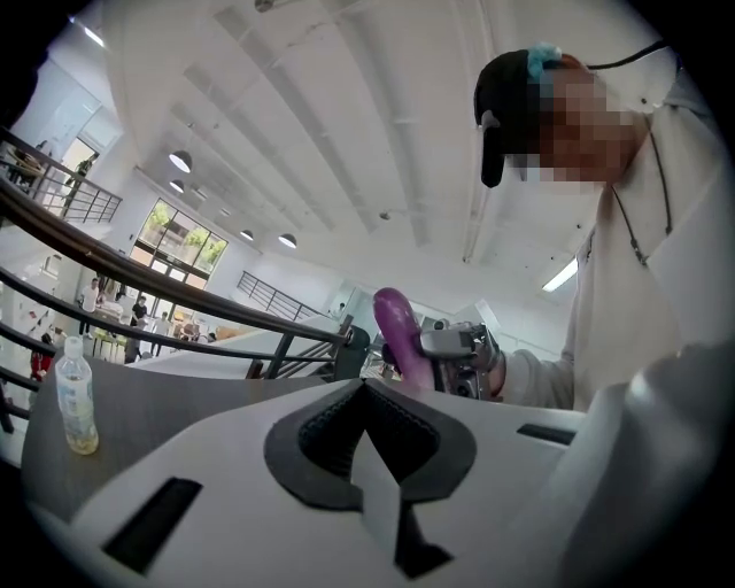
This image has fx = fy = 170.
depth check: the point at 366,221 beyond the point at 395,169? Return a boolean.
True
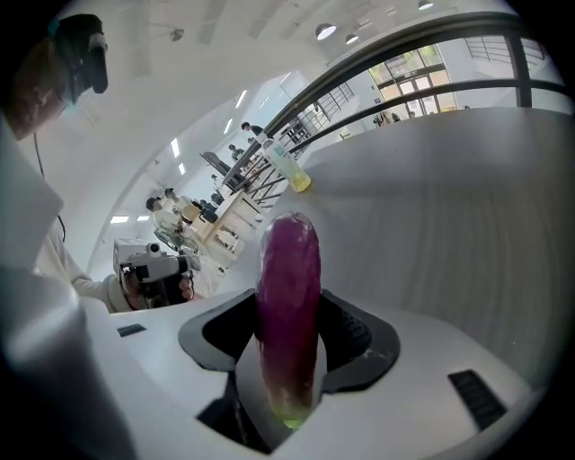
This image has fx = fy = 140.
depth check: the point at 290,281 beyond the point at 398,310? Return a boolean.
False
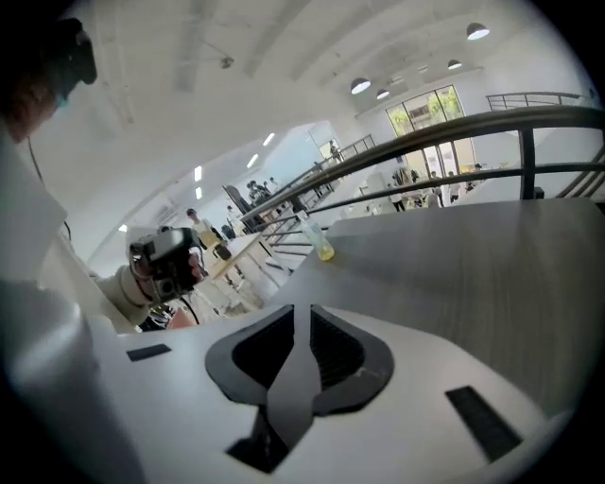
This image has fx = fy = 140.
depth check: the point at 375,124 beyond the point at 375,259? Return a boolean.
True
